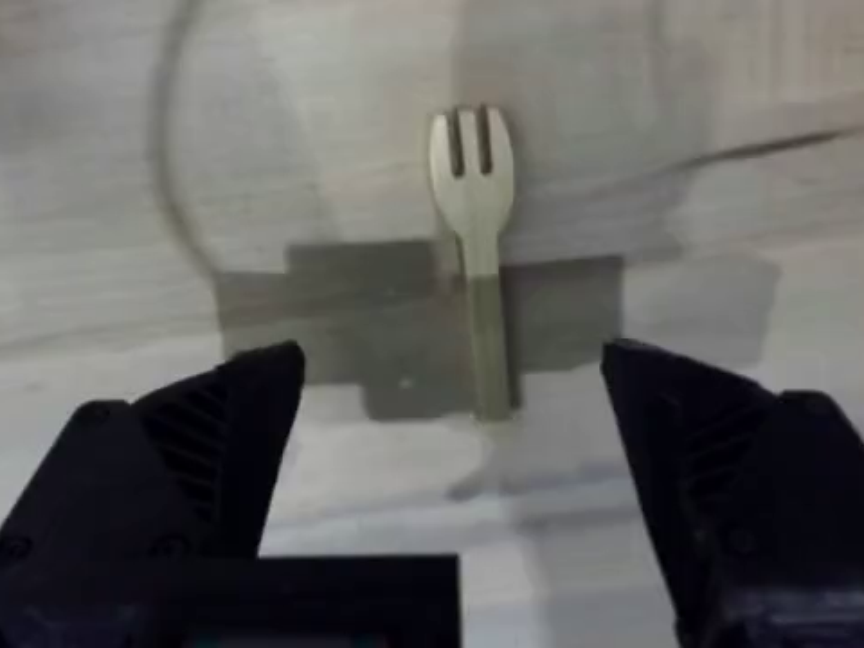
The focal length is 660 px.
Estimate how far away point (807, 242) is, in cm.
22.2
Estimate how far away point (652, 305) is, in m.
0.23
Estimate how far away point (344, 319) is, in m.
0.23
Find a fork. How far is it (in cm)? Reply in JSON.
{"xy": [477, 234], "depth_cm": 21.0}
